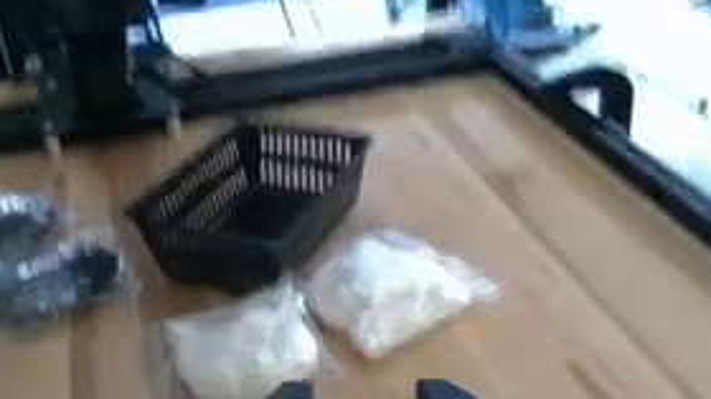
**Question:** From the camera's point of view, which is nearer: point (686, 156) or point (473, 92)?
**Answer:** point (473, 92)

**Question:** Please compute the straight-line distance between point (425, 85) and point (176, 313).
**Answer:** about 38.5 cm

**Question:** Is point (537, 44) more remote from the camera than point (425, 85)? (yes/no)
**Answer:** yes

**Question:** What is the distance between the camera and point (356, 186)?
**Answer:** about 58.8 cm

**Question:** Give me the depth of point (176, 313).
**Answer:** about 50.3 cm

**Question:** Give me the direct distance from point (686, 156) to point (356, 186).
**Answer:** about 204.2 cm

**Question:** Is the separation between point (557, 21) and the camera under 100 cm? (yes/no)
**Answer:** no

